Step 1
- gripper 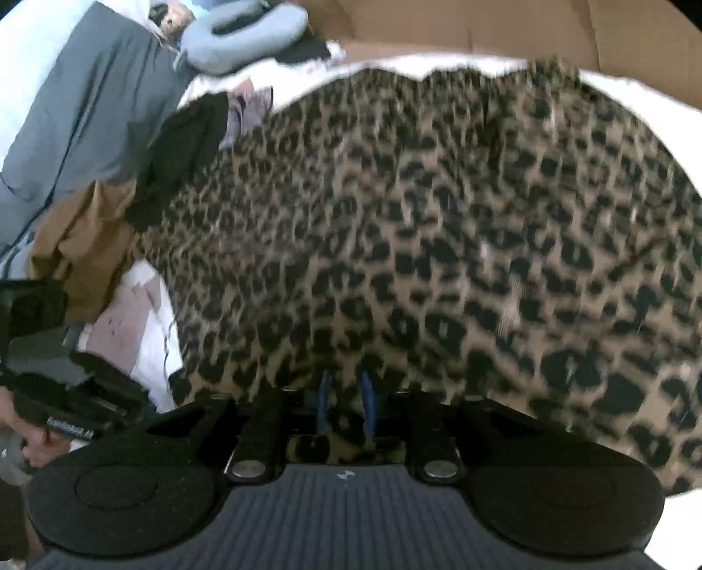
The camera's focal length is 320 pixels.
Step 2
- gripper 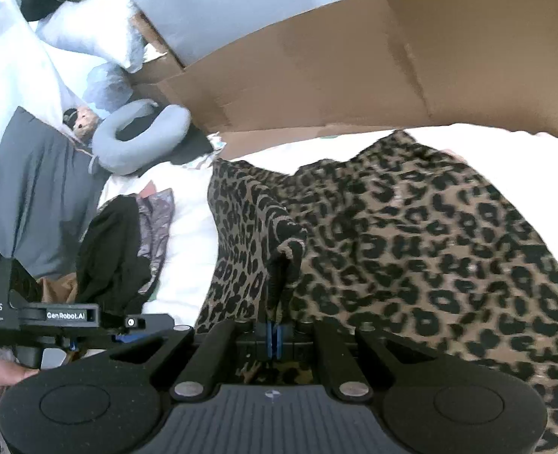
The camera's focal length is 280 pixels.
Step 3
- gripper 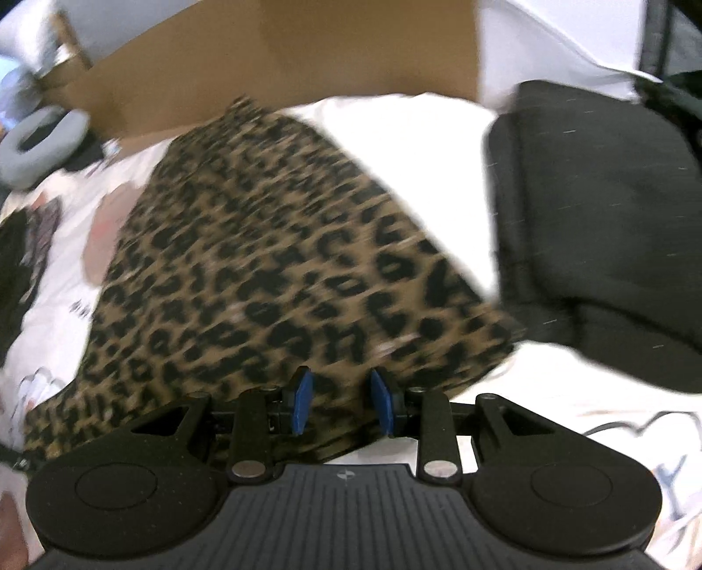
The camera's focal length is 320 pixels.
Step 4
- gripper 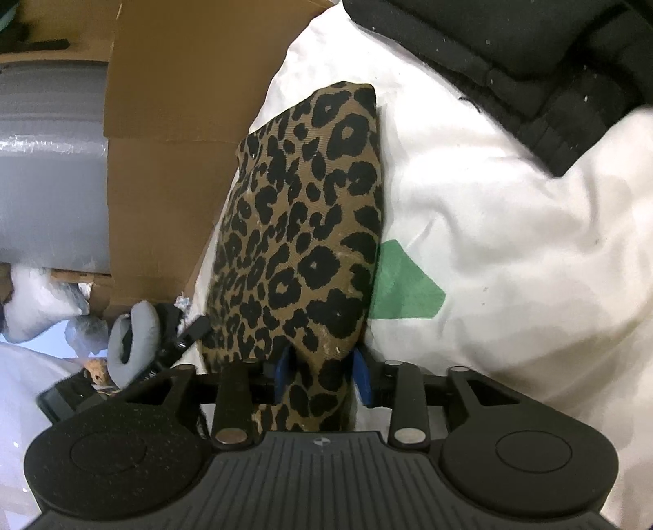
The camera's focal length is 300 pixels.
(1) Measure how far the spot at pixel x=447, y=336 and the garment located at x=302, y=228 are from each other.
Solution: Approx. 3.5 inches.
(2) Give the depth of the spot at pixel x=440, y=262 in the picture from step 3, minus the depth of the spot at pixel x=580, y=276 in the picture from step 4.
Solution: 4.8 inches.
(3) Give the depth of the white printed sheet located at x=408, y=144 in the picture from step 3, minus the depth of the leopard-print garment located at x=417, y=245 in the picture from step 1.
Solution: 3.1 inches.
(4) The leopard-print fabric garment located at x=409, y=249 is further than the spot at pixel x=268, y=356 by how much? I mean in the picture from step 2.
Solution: Approx. 5.8 inches.
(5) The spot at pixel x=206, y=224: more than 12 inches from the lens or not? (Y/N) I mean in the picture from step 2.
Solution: Y.
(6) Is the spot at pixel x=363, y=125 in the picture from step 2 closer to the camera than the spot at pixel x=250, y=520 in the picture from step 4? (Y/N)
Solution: N.
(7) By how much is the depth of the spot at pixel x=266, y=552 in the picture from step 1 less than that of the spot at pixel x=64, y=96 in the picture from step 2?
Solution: 23.1 inches.
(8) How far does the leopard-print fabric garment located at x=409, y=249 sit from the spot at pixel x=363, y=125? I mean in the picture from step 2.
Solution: Approx. 11.0 inches.
